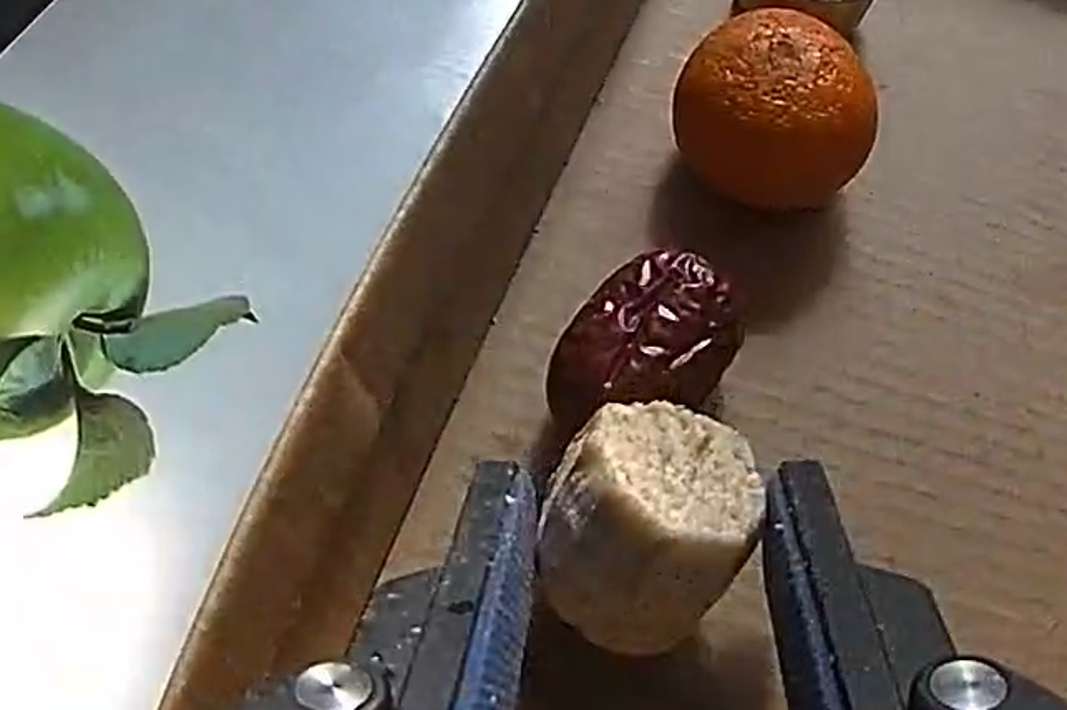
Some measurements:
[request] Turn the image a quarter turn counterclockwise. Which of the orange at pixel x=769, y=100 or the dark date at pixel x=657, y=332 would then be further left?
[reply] the orange
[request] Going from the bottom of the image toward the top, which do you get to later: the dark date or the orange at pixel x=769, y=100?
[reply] the orange
